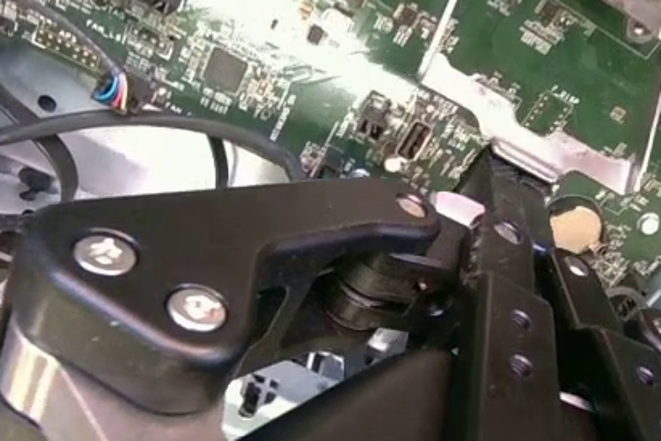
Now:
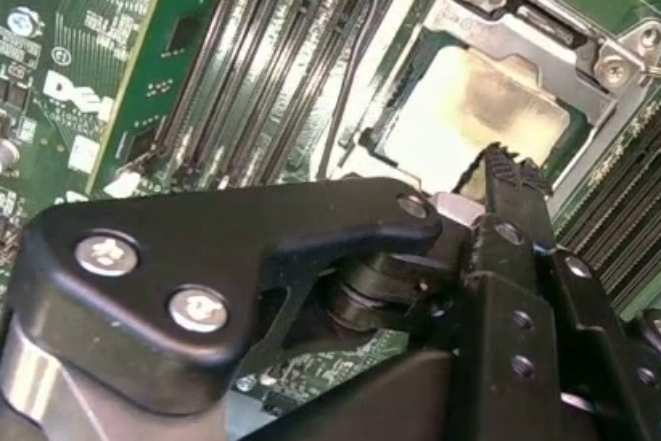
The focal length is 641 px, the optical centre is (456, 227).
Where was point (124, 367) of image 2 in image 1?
on the gripper
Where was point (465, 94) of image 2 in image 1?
out of view
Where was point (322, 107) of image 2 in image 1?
out of view
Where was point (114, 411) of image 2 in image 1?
on the gripper
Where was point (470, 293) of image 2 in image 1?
on the gripper
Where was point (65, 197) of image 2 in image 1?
out of view
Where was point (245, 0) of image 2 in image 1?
out of view
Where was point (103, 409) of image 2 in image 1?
on the gripper
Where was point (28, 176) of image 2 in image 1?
out of view
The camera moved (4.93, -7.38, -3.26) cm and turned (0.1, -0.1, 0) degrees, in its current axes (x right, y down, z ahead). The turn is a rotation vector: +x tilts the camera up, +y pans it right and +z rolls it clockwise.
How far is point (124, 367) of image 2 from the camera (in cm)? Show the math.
Match in image 1: it moves with the camera, so can't triangulate
Estimated depth ≈ 6.5 cm
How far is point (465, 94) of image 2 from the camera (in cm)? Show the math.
Match in image 1: out of view, so can't triangulate
Estimated depth ≈ 17.7 cm
